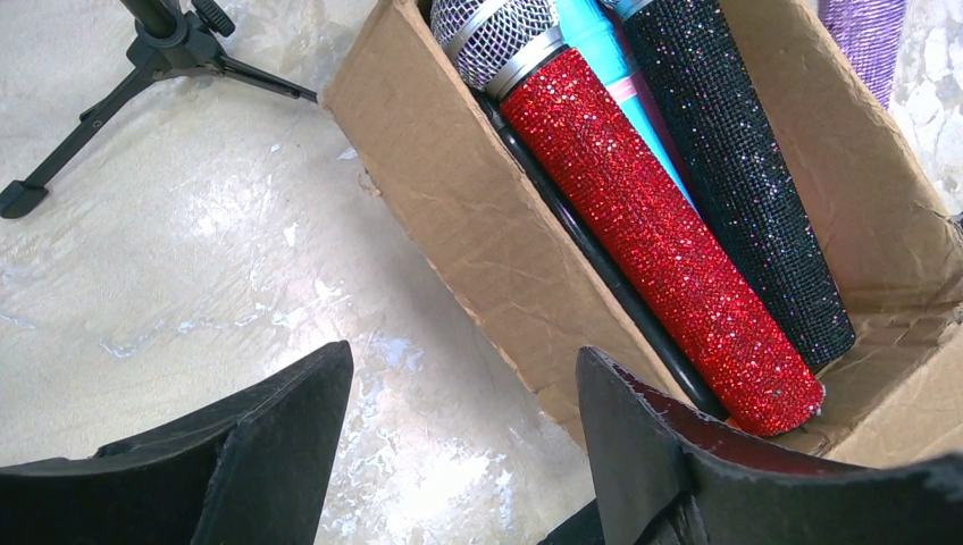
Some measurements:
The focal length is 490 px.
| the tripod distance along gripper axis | 160 mm. |
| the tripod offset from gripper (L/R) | 147 mm left. |
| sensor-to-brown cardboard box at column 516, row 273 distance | 191 mm. |
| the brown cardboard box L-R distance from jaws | 18 mm right. |
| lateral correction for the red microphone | 12 mm right. |
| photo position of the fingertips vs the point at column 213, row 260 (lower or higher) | Lower. |
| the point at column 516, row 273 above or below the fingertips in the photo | Above. |
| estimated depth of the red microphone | 183 mm. |
